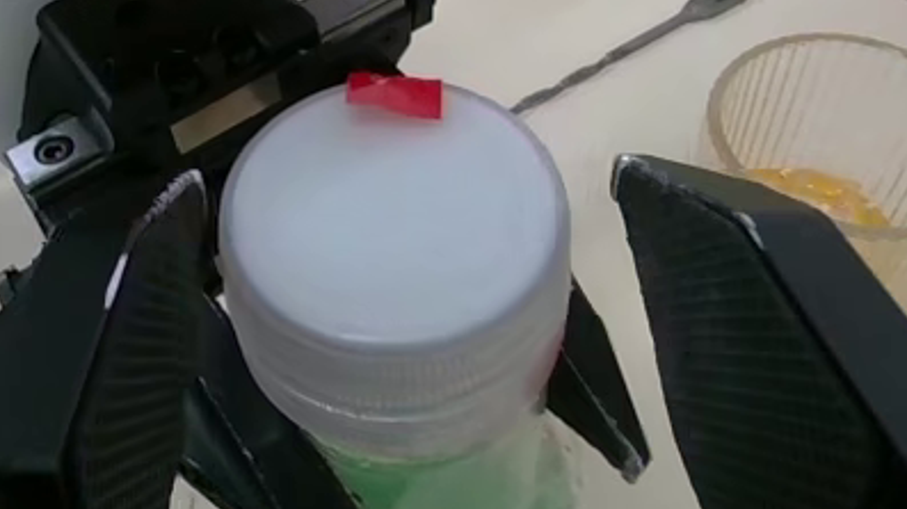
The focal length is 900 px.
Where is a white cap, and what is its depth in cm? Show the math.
Location: (394, 247)
Edges: (225, 276), (568, 270)
Size in pixels = √((568 − 225)² + (276 − 270)²) = 343 px
Actual size ≈ 3.8 cm
Distance from the camera = focal length × actual size ÷ size in pixels = 900 × 3.8 ÷ 343 = 10.0 cm
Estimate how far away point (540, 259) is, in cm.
9.8
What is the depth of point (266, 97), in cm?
14.1
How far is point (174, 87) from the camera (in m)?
0.136
